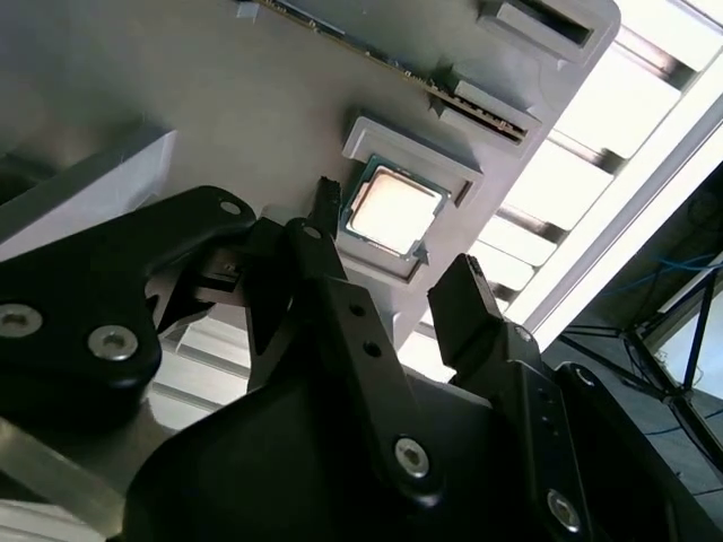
1. Which one is closer to the lens, the surface at column 79, row 332 or the surface at column 494, row 261, in this image? Use a full sentence.
Between the surface at column 79, row 332 and the surface at column 494, row 261, the lens is nearest to the surface at column 79, row 332.
2. Depth-wise, the surface at column 342, row 328 or the surface at column 102, row 78: which comes first? Use a full sentence.
From the camera's viewpoint, the closer of the surface at column 342, row 328 and the surface at column 102, row 78 is the surface at column 342, row 328.
3. How much distance separates the camera from the surface at column 517, row 331? A rough figure will do. Use a full sentence.
Seen from the camera, the surface at column 517, row 331 lies at a depth of 120 mm.
4. How far does the camera sit from the surface at column 397, row 198? A rough figure will do. Use a full sentence.
Seen from the camera, the surface at column 397, row 198 lies at a depth of 187 mm.
